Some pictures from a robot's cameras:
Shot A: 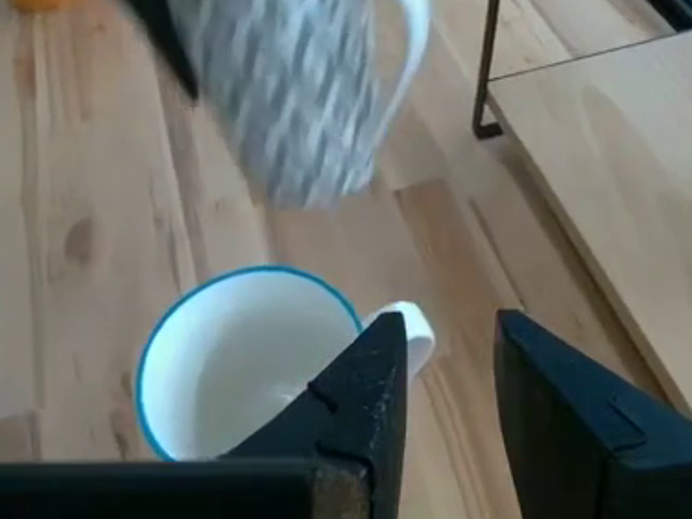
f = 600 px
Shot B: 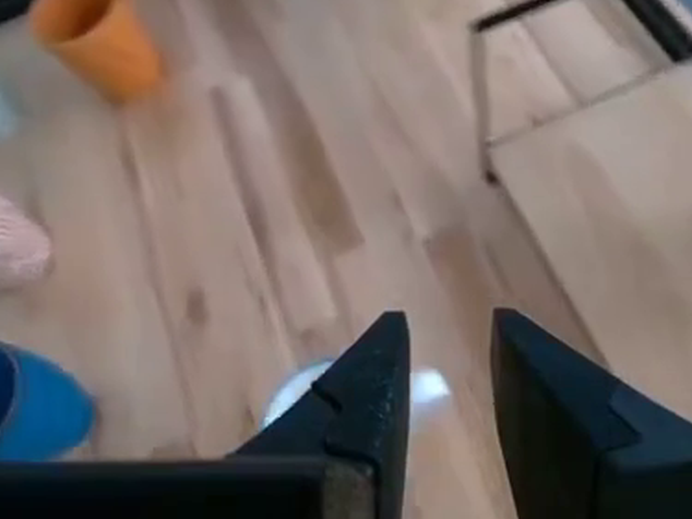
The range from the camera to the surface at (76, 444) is 48.9 cm.
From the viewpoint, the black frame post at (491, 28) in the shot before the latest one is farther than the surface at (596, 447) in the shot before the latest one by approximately 27.4 cm.
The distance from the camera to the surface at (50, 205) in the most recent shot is 60.0 cm.
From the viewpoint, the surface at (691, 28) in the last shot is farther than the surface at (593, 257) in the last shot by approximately 7.8 cm.
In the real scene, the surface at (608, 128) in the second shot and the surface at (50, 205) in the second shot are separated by 51.5 cm, point to point.
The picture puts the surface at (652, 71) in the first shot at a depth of 37.3 cm.
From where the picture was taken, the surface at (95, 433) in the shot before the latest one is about 32.4 cm away.
